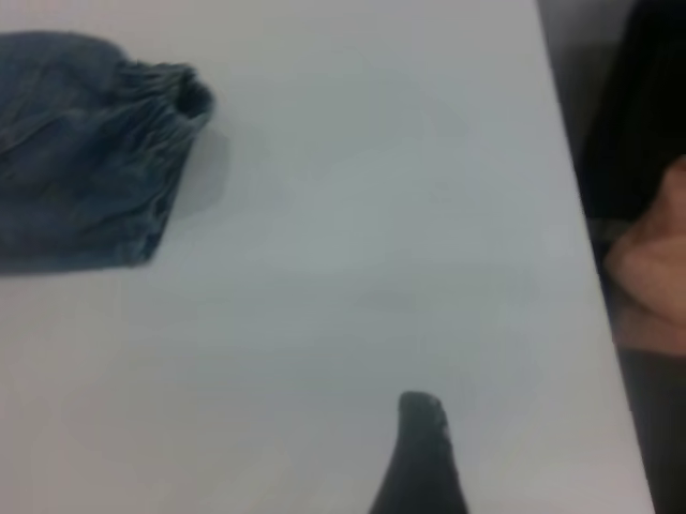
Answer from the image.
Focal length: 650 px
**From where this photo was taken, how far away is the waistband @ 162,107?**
Approx. 16.6in.

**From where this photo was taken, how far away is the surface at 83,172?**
Approx. 16.8in.

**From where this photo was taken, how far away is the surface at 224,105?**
Approx. 21.5in.

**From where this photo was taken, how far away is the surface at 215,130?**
Approx. 20.9in.

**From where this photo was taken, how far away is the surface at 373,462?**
Approx. 15.3in.

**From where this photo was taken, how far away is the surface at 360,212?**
Approx. 19.0in.

